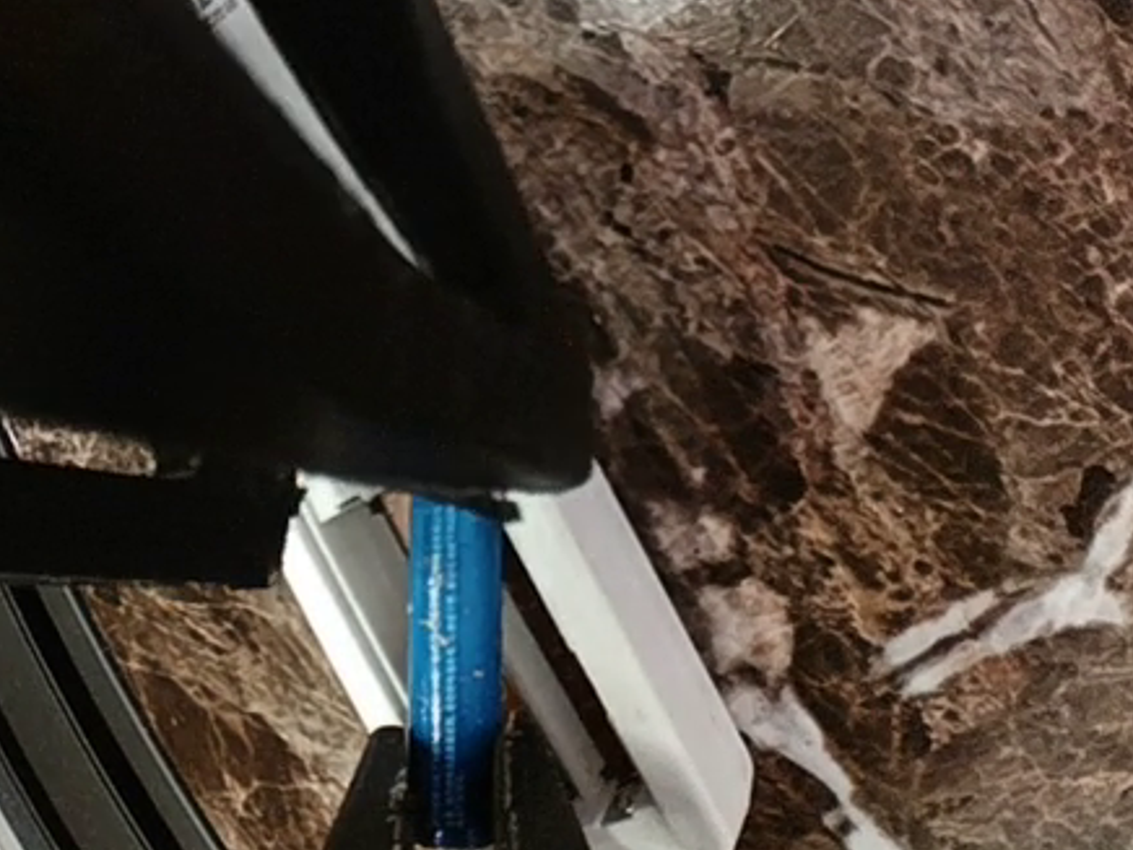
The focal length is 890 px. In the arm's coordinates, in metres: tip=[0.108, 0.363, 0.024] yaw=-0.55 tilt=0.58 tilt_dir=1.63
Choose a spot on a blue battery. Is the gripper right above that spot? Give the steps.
Blue battery: at (456, 666)
Spot straight below the gripper: (454, 758)
Error right in the picture ≈ 0.002 m
Error up in the picture ≈ 0.014 m
Picture right, in the arm's axes = (cos(yaw), sin(yaw)) = (cos(-0.55), sin(-0.55)) = (0.853, -0.523)
Picture up, in the arm's axes = (-sin(yaw), cos(yaw)) = (0.523, 0.853)
Move = error right · picture right + error up · picture up = 0.002 · (0.853, -0.523) + 0.014 · (0.523, 0.853) = (0.009, 0.011) m
Goal = tip + move = (0.108, 0.363) + (0.009, 0.011) = (0.117, 0.374) m
Distance to move = √(0.009² + 0.011²) = 0.014 m
Lined up (within 0.02 m)? 0.014 < 0.02, so yes
